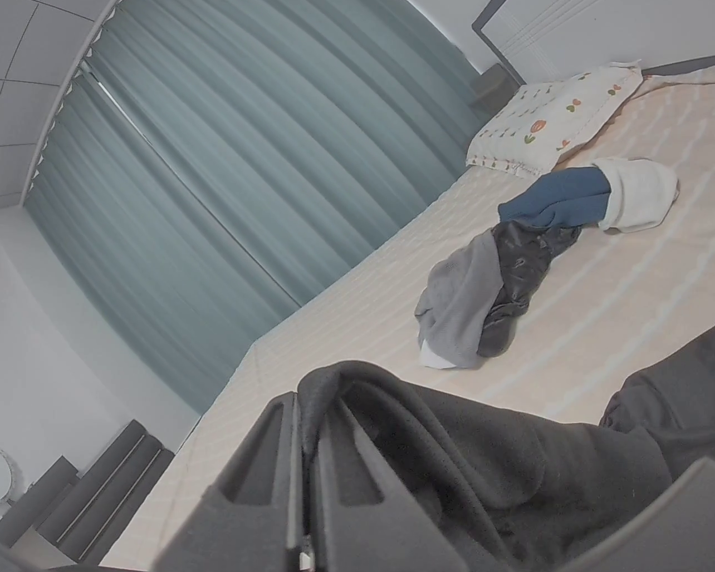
From the viewpoint of this photo, the point at (92,477) is 1.32 meters away.
The point at (527,382) appears at a camera distance of 0.35 meters.
Seen from the camera, the point at (490,93) lies at a depth of 1.20 meters.
The point at (339,240) sits 1.66 meters from the camera.
Measured in 3D, the distance from the point at (92,477) to the point at (188,19) is 3.20 meters.
The distance from the camera to the point at (215,132) is 1.40 meters.
The camera is separated from the point at (188,19) by 1.09 meters.
